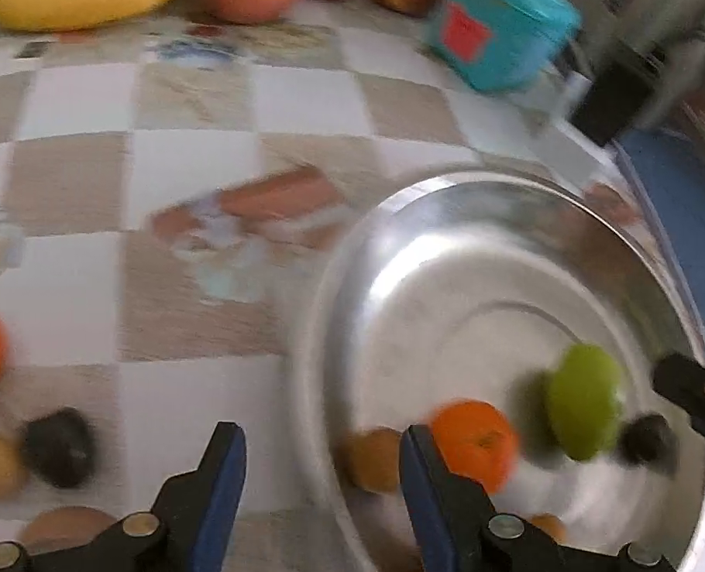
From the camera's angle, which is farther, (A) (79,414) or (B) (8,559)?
(A) (79,414)

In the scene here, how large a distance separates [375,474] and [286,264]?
98 millimetres

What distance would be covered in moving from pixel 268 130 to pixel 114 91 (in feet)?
0.303

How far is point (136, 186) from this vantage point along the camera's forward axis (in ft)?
0.667

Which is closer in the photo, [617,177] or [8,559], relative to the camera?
[8,559]

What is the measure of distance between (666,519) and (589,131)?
24.4 centimetres

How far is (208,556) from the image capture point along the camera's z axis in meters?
0.073

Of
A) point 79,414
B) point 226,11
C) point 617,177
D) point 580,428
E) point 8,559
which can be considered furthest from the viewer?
point 617,177

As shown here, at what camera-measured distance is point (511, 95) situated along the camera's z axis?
13.27 inches

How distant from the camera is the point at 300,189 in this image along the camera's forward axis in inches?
9.02

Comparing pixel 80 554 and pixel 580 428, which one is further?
pixel 580 428

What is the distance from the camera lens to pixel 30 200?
185mm

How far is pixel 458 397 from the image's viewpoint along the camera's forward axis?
0.202m

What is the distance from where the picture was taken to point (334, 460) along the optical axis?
0.515 ft

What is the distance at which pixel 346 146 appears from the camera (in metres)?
0.252

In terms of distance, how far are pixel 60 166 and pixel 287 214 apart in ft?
0.382

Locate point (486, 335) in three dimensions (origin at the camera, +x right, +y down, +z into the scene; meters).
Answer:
(0.065, 0.023, 0.222)

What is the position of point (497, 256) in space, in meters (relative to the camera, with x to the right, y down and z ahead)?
(0.077, -0.016, 0.243)

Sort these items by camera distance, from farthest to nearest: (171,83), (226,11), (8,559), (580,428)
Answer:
(226,11)
(171,83)
(580,428)
(8,559)

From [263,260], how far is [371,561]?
0.428 ft

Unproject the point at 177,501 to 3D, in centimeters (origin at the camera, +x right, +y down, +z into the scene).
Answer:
(-3.4, 4.2, 8.1)

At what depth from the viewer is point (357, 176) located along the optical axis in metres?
0.243

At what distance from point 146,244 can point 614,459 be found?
9.87 inches
